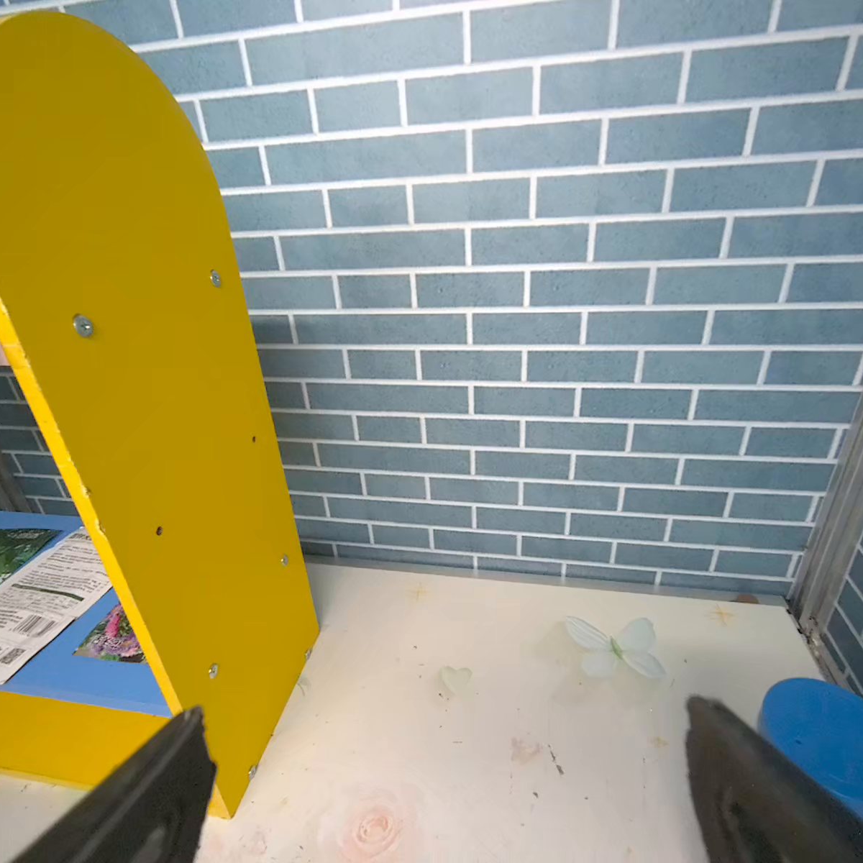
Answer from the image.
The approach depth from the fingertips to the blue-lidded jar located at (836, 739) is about 112 mm.
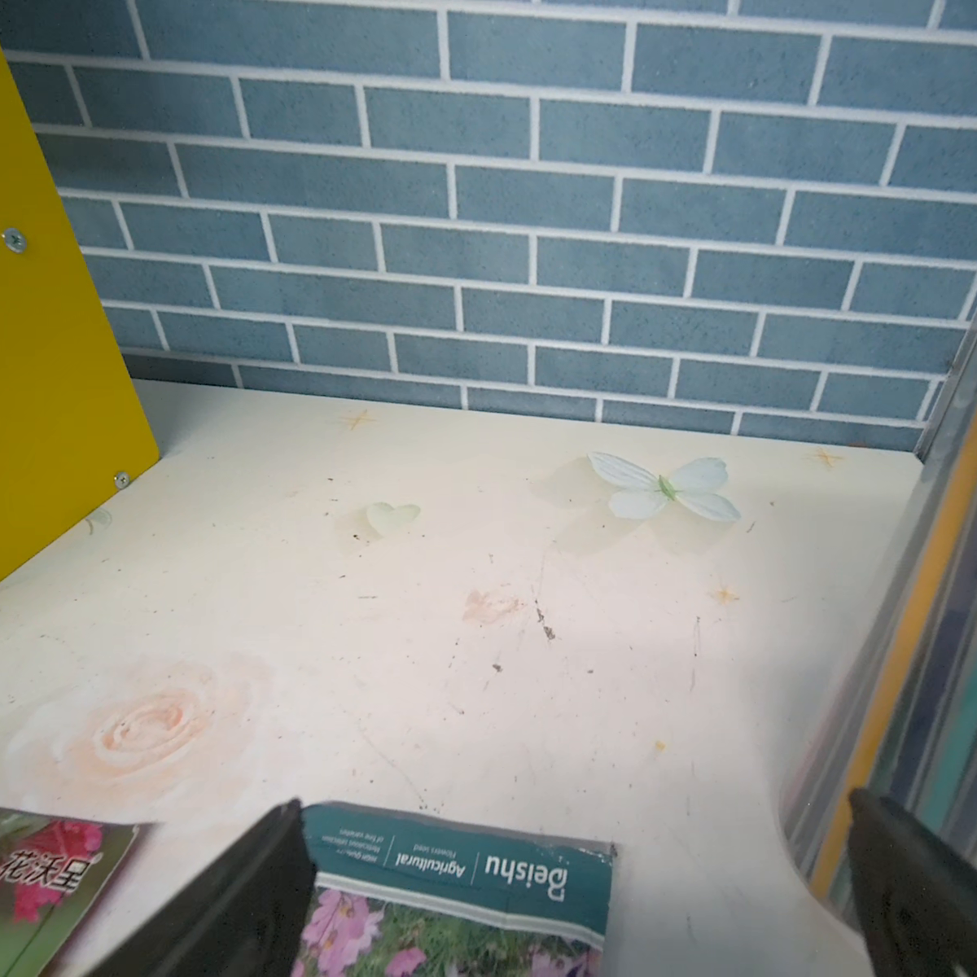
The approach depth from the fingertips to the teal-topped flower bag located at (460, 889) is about 49 mm.
